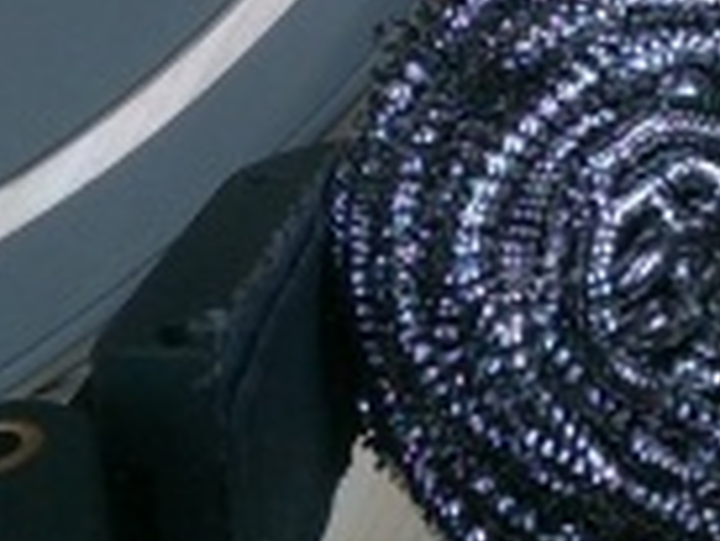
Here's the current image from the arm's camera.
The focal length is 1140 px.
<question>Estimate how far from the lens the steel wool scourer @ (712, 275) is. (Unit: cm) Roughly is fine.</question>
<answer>Looks like 8 centimeters.</answer>
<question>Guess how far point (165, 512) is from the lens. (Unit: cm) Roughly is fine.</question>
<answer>7 centimeters.</answer>
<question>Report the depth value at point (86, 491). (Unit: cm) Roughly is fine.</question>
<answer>I'd estimate 7 centimeters.</answer>
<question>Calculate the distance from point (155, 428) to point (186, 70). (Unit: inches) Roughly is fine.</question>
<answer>It's about 5 inches.</answer>
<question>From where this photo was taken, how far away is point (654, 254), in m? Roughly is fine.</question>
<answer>It's roughly 0.08 meters from the lens.</answer>
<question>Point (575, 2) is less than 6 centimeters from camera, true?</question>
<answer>No.</answer>
